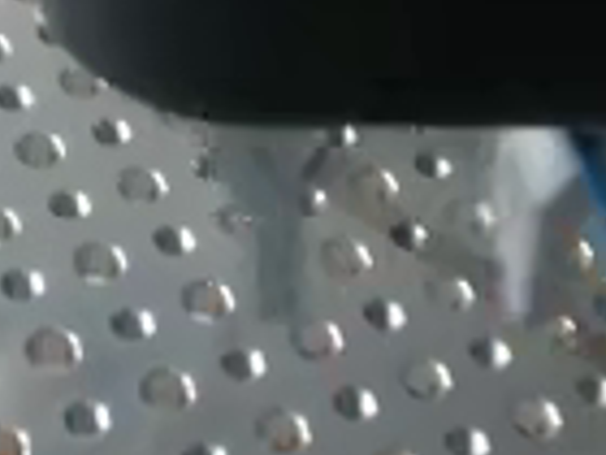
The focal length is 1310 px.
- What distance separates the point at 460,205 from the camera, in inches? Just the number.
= 10.0
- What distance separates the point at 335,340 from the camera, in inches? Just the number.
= 9.0
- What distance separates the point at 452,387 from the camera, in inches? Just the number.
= 8.9
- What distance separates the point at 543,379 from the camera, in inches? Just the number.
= 9.1
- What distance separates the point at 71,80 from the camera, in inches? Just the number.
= 10.2
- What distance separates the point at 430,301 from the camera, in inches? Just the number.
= 9.4
